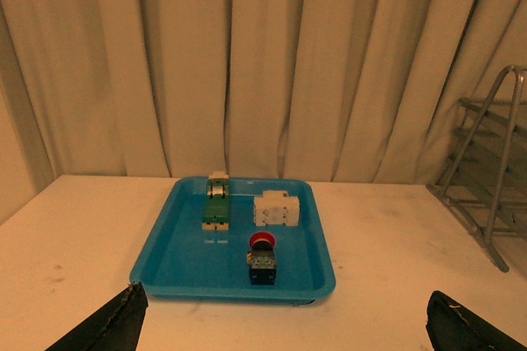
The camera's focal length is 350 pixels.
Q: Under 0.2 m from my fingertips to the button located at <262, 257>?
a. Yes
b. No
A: b.
